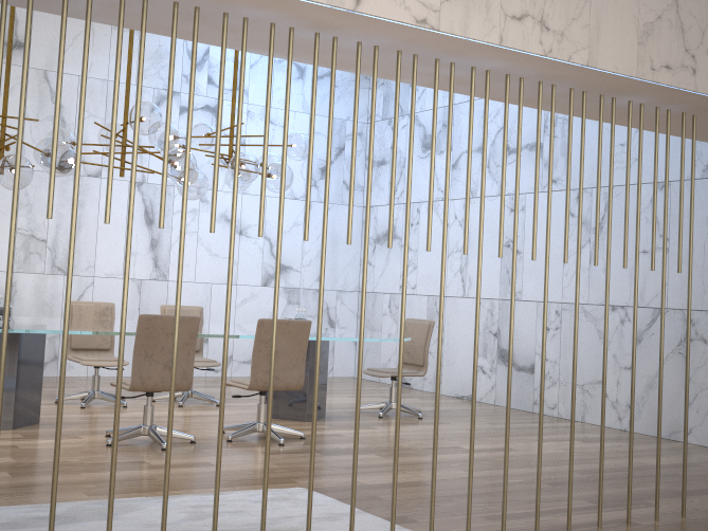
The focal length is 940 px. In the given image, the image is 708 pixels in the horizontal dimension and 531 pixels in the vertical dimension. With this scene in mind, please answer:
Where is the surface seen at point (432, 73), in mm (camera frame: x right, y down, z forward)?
(443, -1089, 5309)

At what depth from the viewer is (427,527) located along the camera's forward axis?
5152 millimetres

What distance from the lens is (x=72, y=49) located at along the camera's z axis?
37.5 ft

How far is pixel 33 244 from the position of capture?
441 inches

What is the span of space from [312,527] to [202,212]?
8011 mm

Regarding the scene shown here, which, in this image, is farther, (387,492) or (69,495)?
(387,492)

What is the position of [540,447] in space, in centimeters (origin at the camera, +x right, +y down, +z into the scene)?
(100, 98, 518)

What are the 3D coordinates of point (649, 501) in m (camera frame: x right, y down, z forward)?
(1.90, 1.52, 6.23)

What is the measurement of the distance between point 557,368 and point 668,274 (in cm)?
176

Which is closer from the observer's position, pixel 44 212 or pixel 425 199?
pixel 44 212

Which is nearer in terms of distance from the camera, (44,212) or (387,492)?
(387,492)

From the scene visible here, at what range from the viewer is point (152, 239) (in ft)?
39.5

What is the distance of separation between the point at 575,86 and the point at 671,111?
0.95 meters

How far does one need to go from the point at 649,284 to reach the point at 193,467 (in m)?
5.26

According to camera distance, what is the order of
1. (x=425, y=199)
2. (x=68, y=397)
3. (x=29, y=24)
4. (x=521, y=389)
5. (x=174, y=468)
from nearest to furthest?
1. (x=29, y=24)
2. (x=174, y=468)
3. (x=68, y=397)
4. (x=521, y=389)
5. (x=425, y=199)

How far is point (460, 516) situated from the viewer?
5.46 meters

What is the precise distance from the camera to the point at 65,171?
24.1 feet

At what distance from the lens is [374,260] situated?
44.5 feet

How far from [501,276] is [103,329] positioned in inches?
215

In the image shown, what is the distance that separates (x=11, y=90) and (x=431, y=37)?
313 inches

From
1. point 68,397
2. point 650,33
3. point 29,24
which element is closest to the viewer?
point 29,24

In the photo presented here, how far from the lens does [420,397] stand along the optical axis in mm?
11673

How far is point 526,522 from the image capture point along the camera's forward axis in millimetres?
5439
